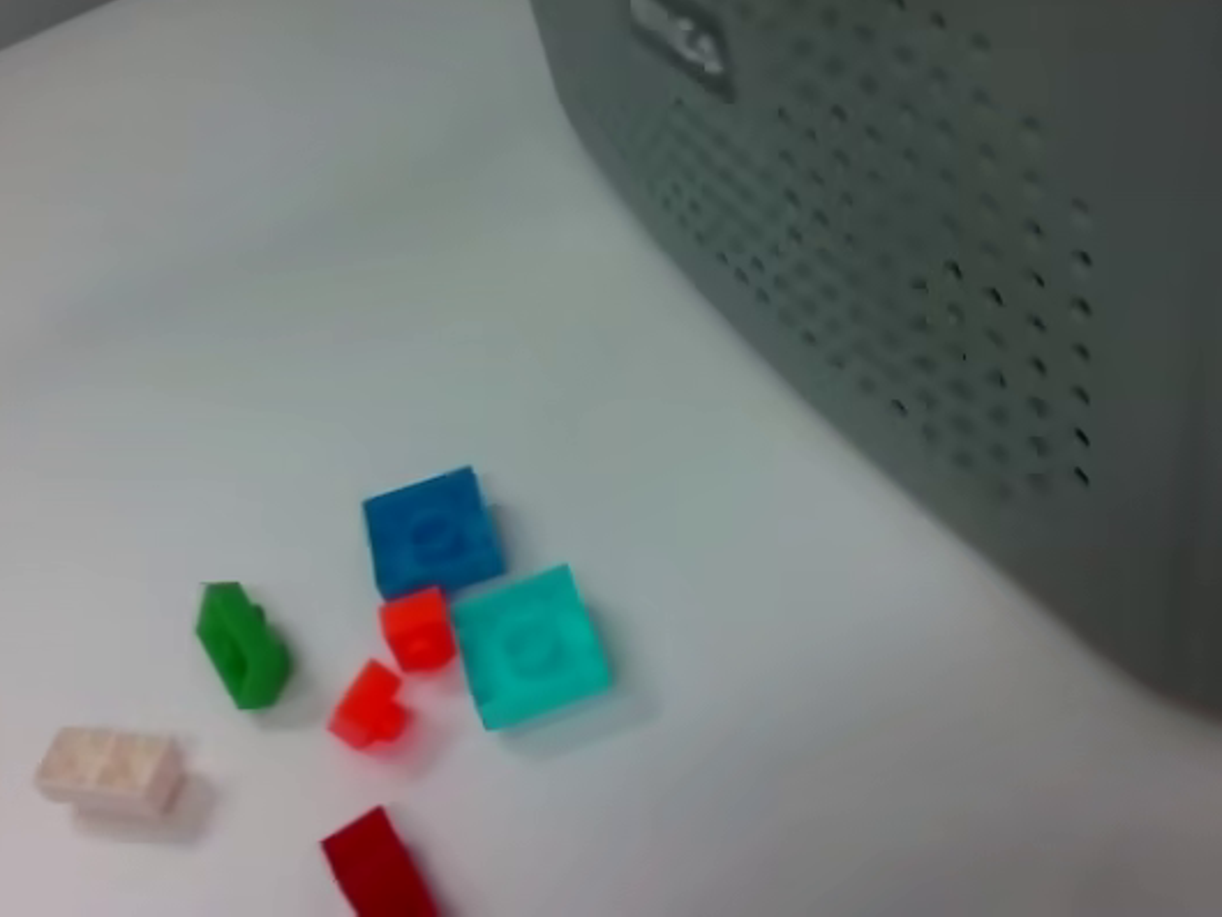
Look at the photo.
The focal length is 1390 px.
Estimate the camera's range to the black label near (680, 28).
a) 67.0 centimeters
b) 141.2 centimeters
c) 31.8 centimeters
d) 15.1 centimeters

c) 31.8 centimeters

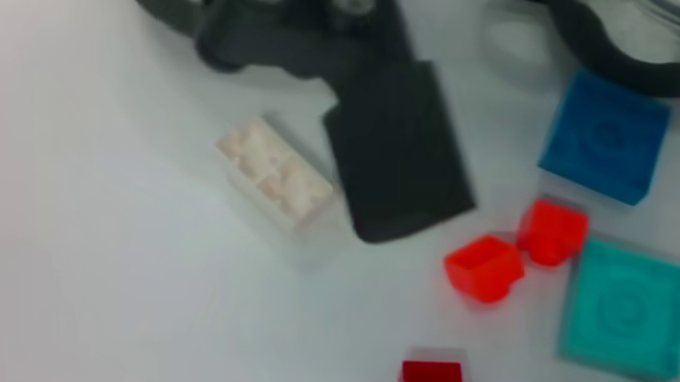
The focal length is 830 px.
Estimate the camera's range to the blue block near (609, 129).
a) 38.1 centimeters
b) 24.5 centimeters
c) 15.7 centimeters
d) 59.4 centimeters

b) 24.5 centimeters

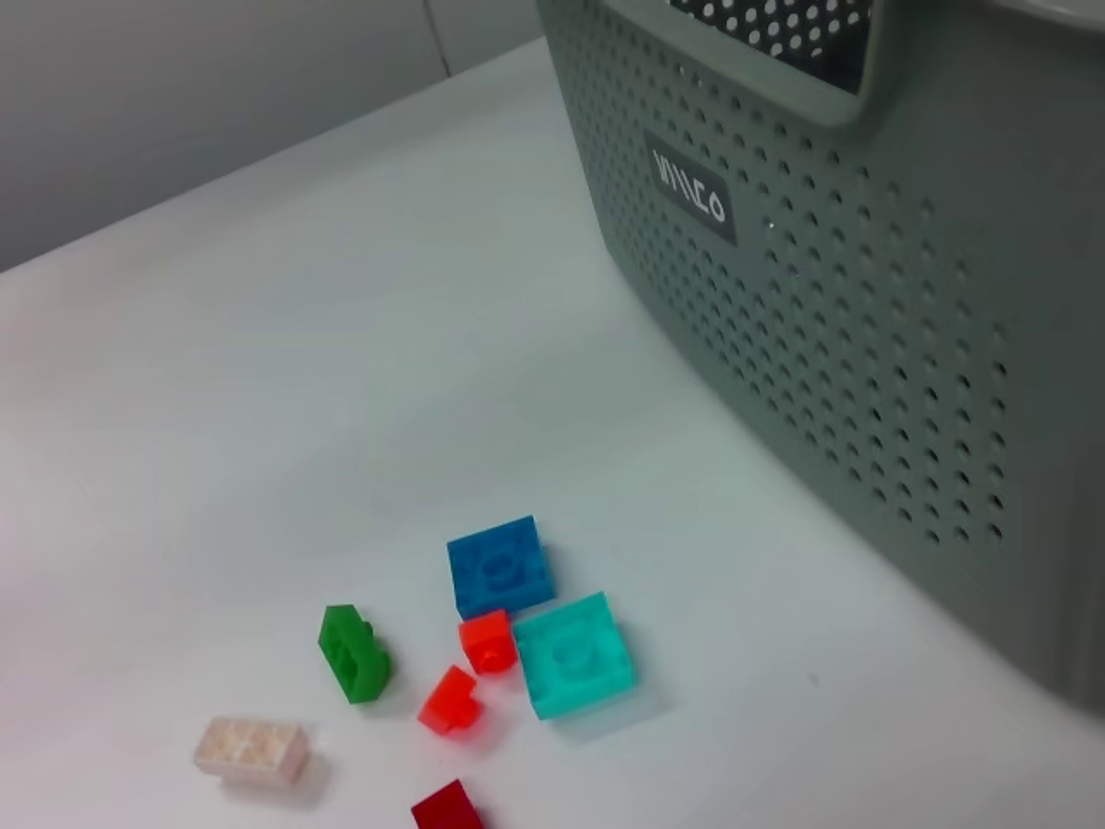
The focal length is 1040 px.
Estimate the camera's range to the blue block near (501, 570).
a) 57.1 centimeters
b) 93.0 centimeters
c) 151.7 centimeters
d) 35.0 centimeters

d) 35.0 centimeters

